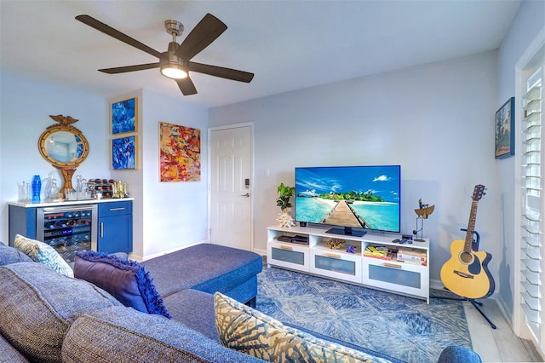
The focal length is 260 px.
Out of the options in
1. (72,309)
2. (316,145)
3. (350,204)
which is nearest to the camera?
(72,309)

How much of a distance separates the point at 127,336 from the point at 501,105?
10.0ft

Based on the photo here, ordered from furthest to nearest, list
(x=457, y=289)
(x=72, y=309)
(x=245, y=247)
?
(x=245, y=247) → (x=457, y=289) → (x=72, y=309)

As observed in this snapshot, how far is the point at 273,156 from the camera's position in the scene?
12.2 feet

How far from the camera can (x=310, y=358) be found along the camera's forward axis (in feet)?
1.76

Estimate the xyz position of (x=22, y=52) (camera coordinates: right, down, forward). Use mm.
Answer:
(-2379, -1228, 2447)

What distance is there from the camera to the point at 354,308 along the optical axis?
7.36 feet

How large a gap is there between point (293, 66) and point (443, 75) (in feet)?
5.02

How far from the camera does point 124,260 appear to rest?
107 cm

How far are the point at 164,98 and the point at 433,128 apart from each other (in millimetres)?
3440

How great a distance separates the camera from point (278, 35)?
216 centimetres

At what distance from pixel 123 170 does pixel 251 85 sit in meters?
2.19

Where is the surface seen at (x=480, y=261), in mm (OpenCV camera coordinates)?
(1667, 638, 2059)

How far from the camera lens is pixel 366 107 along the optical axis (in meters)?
3.02

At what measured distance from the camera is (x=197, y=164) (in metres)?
4.19

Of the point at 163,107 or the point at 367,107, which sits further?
the point at 163,107

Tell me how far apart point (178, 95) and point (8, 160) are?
2.13 metres

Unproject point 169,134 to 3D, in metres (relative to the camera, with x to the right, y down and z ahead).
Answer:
(-1.50, -0.69, 3.73)

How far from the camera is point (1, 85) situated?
2932 millimetres

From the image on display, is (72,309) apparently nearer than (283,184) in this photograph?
Yes

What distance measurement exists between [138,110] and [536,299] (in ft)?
14.0

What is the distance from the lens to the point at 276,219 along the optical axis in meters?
3.67

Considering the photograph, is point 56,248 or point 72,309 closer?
point 72,309
